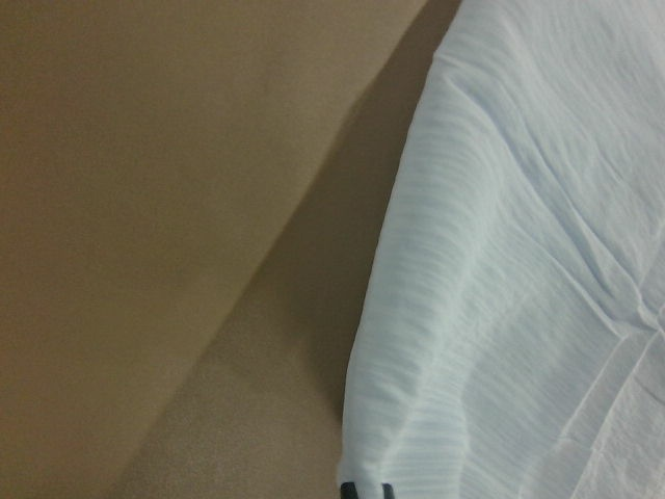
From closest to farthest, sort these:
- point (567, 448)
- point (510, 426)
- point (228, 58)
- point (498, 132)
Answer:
1. point (228, 58)
2. point (498, 132)
3. point (510, 426)
4. point (567, 448)

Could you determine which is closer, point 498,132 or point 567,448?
point 498,132

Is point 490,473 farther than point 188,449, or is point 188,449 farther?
point 490,473

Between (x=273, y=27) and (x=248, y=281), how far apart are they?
8.8 centimetres

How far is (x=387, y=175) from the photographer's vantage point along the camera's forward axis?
0.628 feet

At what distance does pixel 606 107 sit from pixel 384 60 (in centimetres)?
11.9

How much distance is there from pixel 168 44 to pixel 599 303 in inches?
9.21

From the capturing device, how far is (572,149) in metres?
0.223

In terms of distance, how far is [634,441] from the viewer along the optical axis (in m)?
0.294

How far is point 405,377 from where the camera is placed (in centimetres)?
16.9

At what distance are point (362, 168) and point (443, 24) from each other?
0.065 meters

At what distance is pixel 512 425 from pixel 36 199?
0.231 metres

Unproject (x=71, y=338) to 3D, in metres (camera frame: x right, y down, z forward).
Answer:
(-0.085, 0.028, 0.158)

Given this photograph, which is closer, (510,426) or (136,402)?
(136,402)

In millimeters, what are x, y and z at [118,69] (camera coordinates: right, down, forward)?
(-66, -56, 148)

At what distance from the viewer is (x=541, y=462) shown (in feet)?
0.854

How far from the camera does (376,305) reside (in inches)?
6.98

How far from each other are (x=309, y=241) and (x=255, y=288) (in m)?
0.027

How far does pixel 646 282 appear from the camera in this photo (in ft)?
0.870

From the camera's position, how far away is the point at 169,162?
15.9cm

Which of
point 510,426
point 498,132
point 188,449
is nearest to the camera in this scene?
point 188,449

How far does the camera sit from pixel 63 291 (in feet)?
0.505

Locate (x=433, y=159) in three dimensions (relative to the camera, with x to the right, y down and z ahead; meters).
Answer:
(0.039, -0.036, 0.189)
